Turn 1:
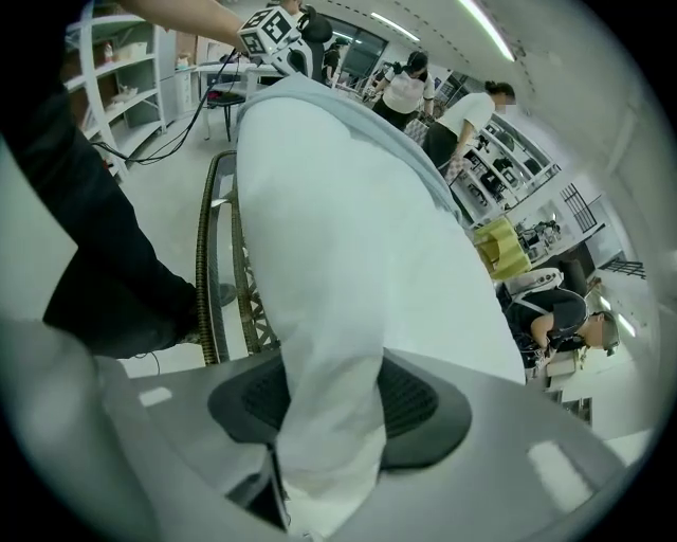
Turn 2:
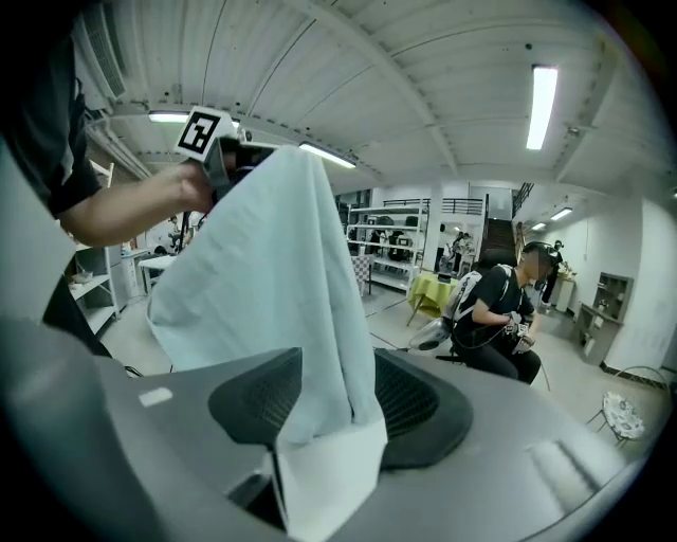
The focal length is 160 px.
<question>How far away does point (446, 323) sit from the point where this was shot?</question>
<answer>approximately 108.5 cm</answer>
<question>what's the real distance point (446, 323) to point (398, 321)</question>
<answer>approximately 112.5 cm</answer>
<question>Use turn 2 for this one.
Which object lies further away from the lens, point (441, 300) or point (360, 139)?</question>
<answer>point (360, 139)</answer>
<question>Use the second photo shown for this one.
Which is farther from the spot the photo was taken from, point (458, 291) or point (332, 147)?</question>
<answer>point (332, 147)</answer>
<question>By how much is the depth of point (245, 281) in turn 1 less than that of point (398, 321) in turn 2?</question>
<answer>195.7 cm</answer>
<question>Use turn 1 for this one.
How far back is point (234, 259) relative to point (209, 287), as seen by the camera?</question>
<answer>approximately 3.1 cm</answer>
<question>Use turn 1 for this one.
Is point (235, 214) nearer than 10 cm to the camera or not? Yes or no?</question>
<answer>no</answer>
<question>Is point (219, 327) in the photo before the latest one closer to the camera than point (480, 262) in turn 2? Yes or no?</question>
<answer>yes</answer>
